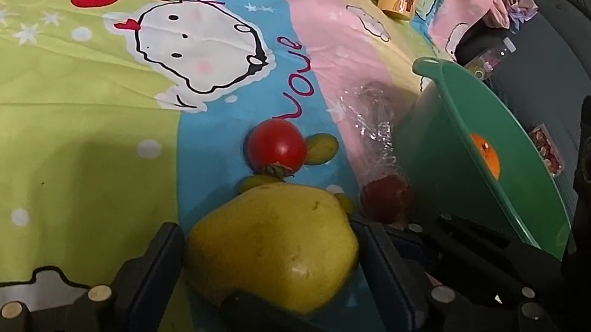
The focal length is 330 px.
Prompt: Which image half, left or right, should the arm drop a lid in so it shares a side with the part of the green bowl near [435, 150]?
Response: right

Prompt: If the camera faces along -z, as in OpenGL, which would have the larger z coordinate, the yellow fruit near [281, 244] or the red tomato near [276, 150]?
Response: the yellow fruit

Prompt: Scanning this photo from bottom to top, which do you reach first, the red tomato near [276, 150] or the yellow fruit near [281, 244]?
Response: the yellow fruit

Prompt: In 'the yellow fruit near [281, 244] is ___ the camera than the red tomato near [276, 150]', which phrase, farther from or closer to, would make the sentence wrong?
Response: farther from

